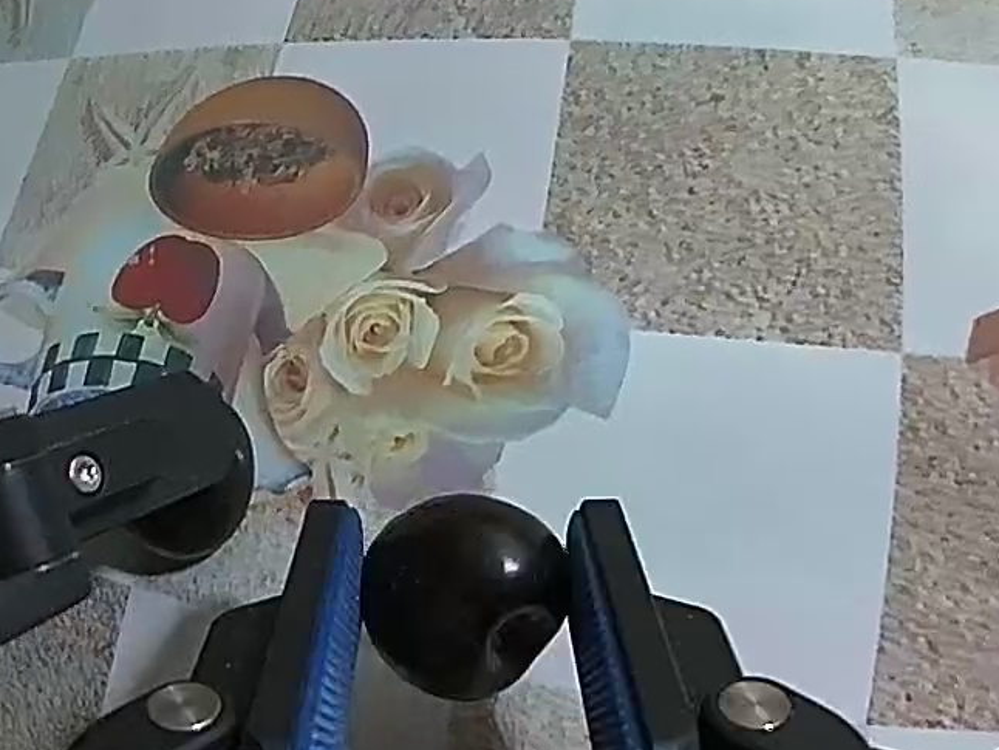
Query: Find the true width of the dark cherry-like fruit seen at (461, 579).
1. 0.026 m
2. 0.013 m
3. 0.006 m
Result: 1. 0.026 m
Query: Looking at this photo, what's the depth of the dark cherry-like fruit seen at (461, 579)?
1. 0.115 m
2. 0.229 m
3. 0.058 m
Result: 1. 0.115 m
